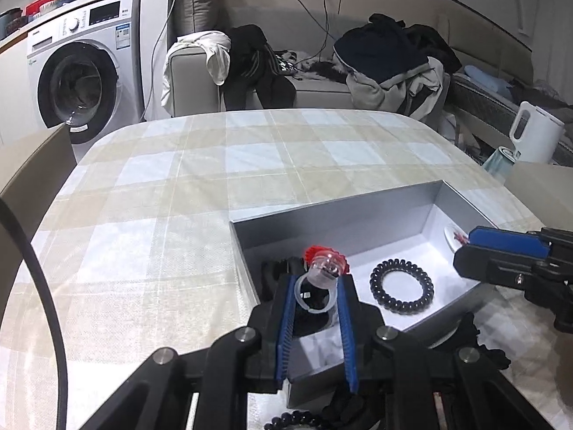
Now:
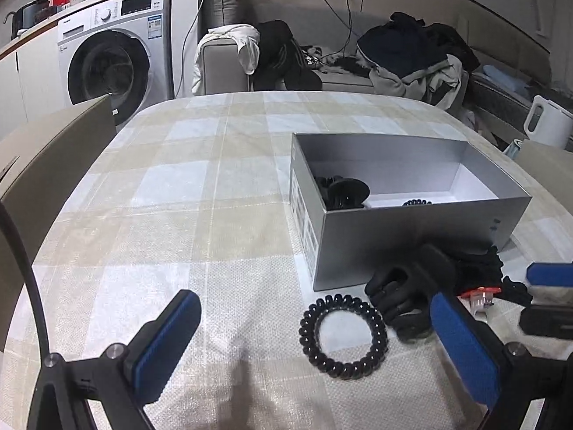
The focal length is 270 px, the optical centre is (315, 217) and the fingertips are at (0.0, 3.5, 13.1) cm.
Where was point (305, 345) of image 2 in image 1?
out of view
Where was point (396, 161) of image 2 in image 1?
[363, 221]
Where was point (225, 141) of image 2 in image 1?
[176, 188]
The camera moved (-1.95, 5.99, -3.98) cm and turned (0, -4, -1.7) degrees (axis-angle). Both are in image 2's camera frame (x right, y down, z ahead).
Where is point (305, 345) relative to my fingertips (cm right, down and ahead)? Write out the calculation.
Match in image 1: out of view, so can't triangulate
Depth by eye ≈ 13.4 cm
Right of the camera ≈ -0.5 cm
Down from the camera ≈ 6.9 cm
Offset = (right, down, depth) - fingertips = (-0.5, 6.9, 13.4) - (0.0, 3.5, 13.1) = (-0.5, 3.4, 0.3) cm
Between the fingers? no
